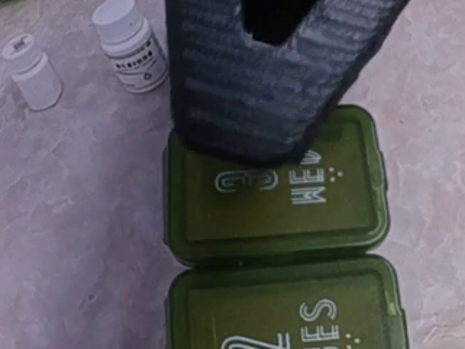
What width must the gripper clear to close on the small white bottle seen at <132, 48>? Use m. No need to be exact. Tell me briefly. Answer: About 0.03 m across.
